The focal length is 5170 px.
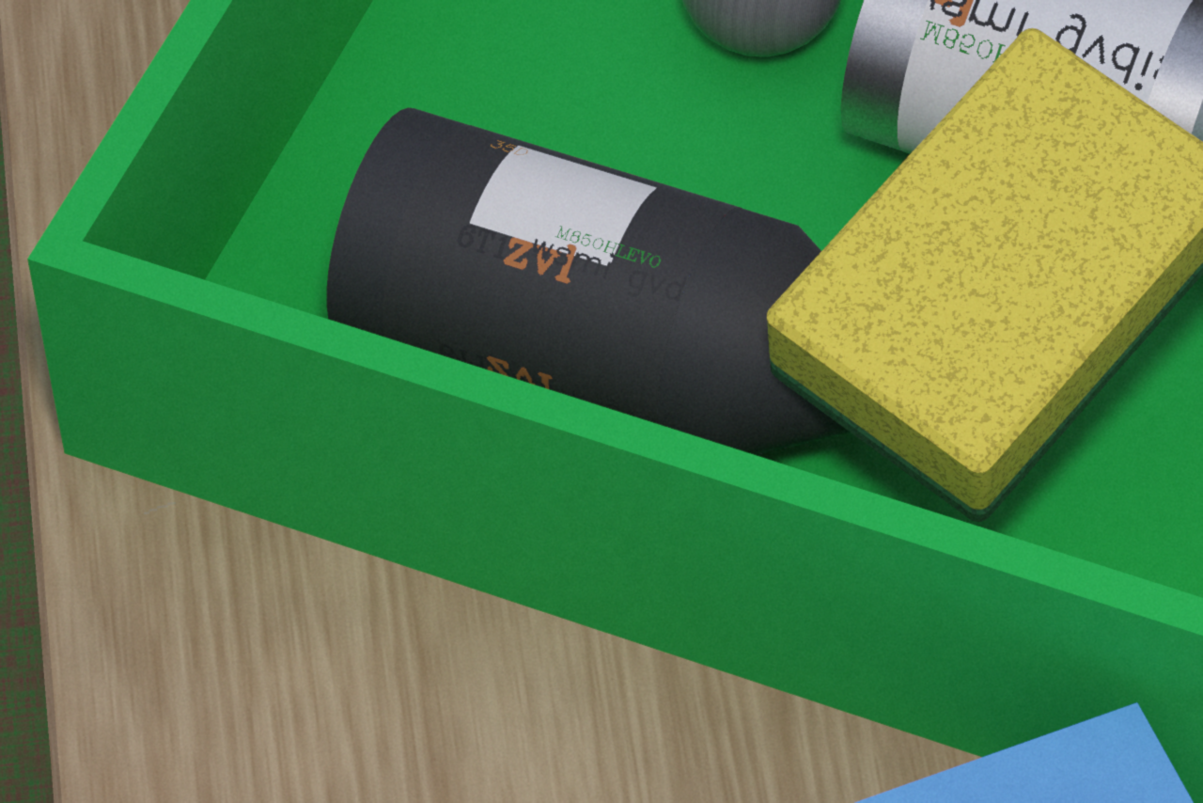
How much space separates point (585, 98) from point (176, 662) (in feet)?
0.644

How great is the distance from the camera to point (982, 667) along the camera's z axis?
117.0 centimetres

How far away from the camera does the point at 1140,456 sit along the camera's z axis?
1246 mm

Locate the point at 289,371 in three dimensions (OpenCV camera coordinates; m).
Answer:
(-0.072, -0.007, 1.193)

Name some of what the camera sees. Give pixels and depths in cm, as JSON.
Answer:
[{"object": "bottle", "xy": [572, 279], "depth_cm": 121.5}]

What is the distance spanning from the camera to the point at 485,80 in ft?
4.352

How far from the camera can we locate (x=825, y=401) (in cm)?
119.4

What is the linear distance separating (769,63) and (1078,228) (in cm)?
16.3

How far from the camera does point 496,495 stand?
3.928 ft

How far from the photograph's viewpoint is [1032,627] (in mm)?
1150

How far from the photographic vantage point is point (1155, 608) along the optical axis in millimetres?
1130

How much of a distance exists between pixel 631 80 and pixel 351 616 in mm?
178

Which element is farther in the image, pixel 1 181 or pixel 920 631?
pixel 1 181

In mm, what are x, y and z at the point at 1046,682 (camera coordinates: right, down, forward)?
(100, 63, 1164)

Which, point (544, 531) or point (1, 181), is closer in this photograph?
point (544, 531)

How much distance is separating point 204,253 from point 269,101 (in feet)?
0.141

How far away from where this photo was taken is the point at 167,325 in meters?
1.199
